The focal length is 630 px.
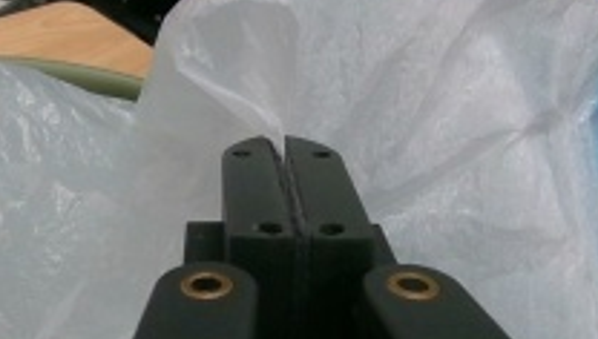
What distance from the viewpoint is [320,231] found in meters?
0.09

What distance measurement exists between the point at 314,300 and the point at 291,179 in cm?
2.5

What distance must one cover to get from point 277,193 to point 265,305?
19 millimetres

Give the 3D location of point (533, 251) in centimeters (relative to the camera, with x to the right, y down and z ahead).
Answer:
(4.5, 1.6, 12.4)

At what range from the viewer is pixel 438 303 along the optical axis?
74 millimetres

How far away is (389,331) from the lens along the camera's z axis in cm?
6.9

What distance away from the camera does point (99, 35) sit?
1.967 feet

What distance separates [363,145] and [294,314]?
0.06m

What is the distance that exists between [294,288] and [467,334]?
0.086 feet

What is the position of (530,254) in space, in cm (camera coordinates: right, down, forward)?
(4.4, 1.7, 12.4)

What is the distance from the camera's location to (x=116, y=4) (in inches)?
69.40

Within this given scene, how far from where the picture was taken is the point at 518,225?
0.12 meters

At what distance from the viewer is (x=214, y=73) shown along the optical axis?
150 millimetres

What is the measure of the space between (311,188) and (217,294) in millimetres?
31

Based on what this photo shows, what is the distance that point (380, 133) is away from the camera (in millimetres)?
135

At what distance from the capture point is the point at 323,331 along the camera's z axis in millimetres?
88

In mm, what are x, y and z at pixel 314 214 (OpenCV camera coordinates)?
(2, 7, 92)
